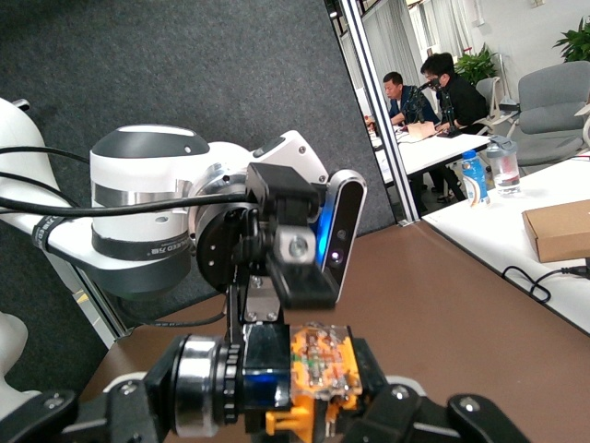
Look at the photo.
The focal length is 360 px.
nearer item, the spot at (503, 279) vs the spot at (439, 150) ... The spot at (503, 279)
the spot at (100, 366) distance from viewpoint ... 47 inches
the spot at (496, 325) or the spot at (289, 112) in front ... The spot at (496, 325)
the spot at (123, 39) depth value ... 44 inches
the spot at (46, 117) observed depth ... 46 inches
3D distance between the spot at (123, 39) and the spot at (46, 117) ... 14 inches
